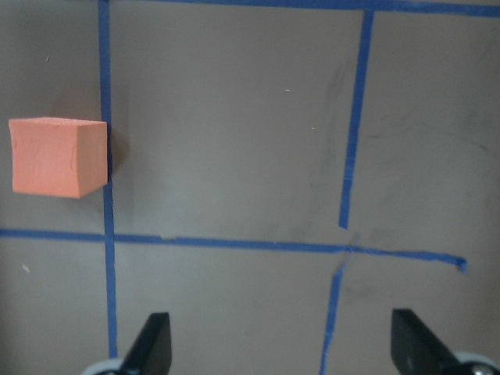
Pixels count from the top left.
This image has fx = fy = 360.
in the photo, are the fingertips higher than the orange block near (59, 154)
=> no
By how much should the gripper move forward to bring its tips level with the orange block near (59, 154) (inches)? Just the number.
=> 5.8
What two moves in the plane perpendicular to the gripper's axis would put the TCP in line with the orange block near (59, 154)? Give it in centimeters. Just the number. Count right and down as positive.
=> (-17.3, -7.1)
